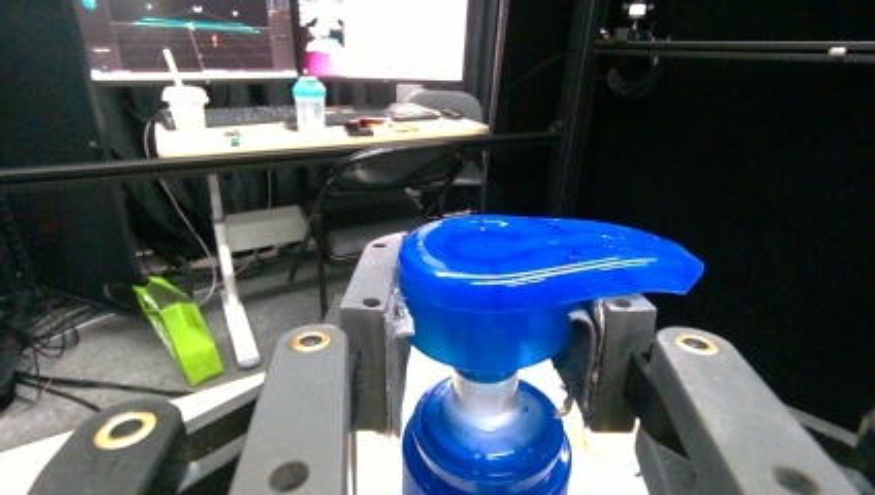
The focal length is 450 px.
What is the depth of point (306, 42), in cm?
150.1
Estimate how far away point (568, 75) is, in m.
1.389
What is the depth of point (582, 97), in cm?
139.6
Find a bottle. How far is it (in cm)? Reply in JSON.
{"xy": [308, 89], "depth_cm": 122.4}
